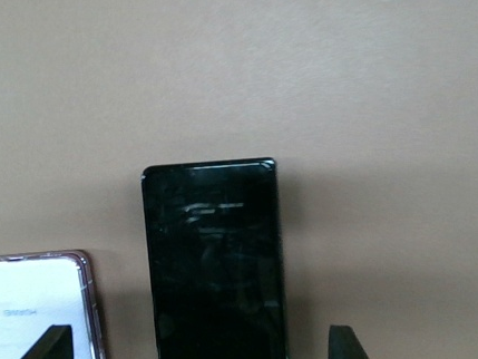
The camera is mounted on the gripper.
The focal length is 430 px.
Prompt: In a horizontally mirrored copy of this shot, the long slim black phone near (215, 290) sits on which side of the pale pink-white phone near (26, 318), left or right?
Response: Left.

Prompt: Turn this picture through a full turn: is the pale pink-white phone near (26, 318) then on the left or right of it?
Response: Left.

